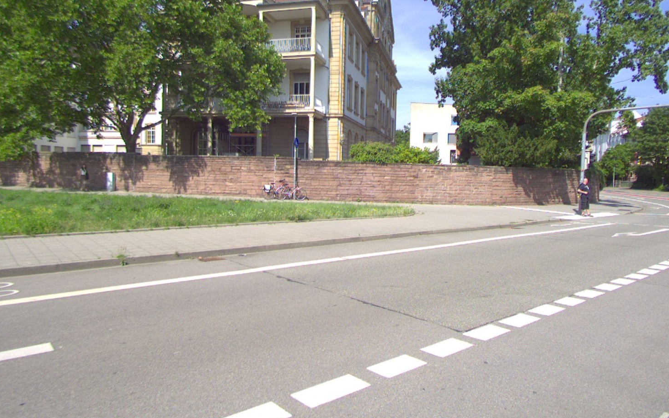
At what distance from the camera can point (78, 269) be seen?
749 cm

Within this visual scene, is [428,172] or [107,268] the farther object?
[428,172]

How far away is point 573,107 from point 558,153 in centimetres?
366

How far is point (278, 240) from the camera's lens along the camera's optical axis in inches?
413

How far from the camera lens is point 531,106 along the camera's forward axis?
2713cm

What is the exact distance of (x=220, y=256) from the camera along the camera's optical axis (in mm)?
9176

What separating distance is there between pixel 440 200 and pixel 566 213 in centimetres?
653

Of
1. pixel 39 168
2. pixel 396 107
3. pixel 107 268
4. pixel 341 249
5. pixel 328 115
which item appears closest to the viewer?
pixel 107 268

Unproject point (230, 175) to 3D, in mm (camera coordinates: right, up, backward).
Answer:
(-5984, 1849, -26003)

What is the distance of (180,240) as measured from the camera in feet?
32.9

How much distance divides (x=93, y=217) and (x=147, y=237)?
409 cm

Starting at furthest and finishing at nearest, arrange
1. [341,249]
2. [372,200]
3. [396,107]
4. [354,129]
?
[396,107] → [354,129] → [372,200] → [341,249]

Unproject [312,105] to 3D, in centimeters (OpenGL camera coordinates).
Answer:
(-171, 772, -3482)

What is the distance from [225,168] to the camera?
26028mm

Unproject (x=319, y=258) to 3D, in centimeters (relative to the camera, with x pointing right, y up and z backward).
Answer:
(-30, -93, -902)

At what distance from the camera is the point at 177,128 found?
41.1m

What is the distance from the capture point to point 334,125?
3739 cm

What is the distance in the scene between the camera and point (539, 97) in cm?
2569

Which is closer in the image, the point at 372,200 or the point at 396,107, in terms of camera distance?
the point at 372,200

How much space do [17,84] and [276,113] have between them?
57.4ft

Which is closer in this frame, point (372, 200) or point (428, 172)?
point (372, 200)

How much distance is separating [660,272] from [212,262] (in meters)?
8.01

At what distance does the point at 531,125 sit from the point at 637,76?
675cm
